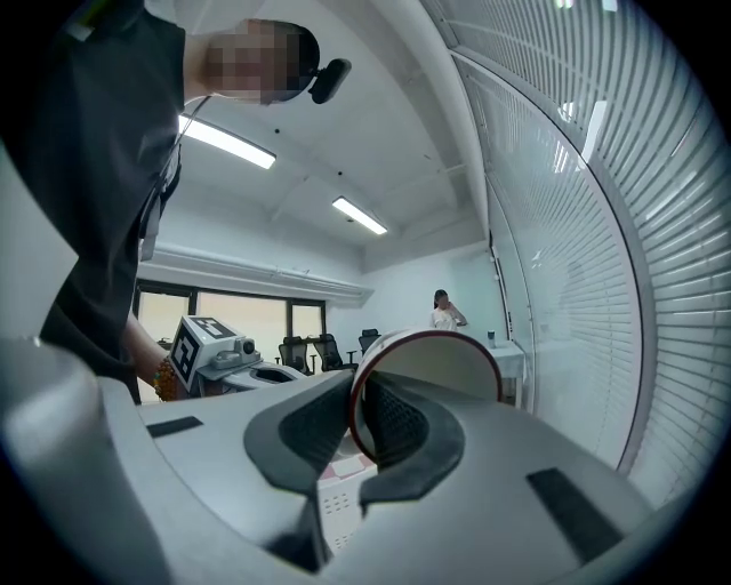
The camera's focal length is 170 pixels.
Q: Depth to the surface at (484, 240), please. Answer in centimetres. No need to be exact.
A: ~299 cm
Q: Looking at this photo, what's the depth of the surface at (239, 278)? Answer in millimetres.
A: ~2470 mm
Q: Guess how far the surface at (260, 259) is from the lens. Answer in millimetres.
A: ~2758 mm
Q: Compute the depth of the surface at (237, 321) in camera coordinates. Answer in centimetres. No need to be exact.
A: ~260 cm
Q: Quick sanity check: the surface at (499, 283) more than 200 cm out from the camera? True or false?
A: true
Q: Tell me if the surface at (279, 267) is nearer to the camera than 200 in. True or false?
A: true
